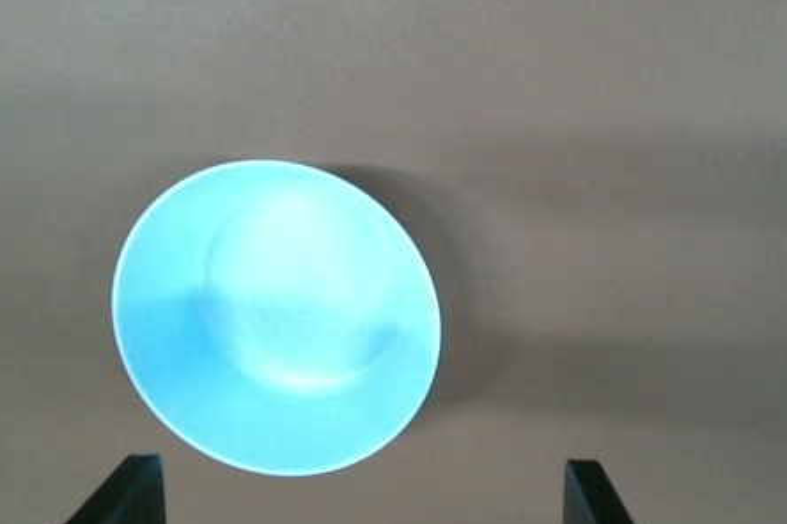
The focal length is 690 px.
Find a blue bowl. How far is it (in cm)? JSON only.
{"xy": [275, 303], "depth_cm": 28.5}
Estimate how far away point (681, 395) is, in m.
0.282
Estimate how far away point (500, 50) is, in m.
0.258
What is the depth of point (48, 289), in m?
0.298
